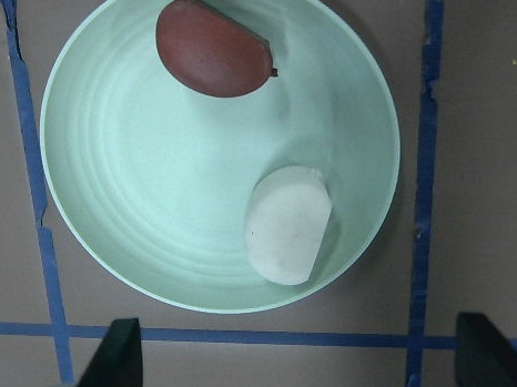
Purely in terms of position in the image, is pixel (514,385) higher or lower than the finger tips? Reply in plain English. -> Pixel (514,385) is lower in the image.
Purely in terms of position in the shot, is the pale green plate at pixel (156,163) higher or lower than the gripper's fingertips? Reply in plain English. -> In the shot, the pale green plate at pixel (156,163) appears higher than the gripper's fingertips.
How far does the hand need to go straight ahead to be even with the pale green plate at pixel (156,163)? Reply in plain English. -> Estimated 15.7 centimetres.
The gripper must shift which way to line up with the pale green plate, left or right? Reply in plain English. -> Pretty sure it's left.
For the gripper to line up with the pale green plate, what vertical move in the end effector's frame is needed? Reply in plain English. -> The pale green plate is 2.9 centimetres up.
